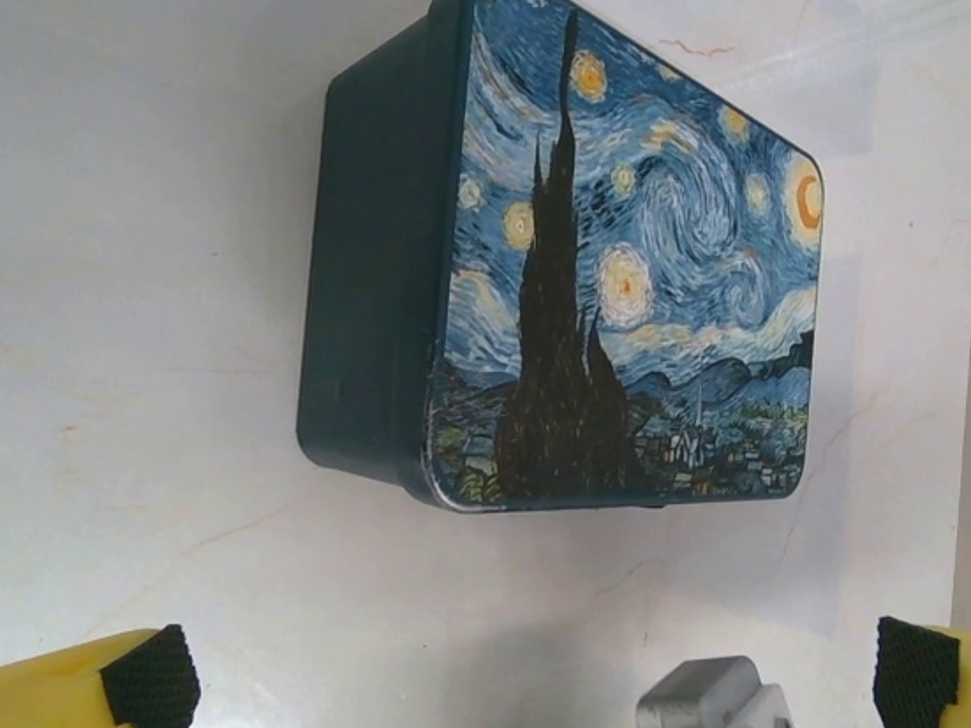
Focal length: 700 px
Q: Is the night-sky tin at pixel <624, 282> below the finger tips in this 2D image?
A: no
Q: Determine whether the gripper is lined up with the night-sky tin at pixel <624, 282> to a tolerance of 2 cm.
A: no
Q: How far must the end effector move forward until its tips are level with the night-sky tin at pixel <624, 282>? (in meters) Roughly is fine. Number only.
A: 0.12
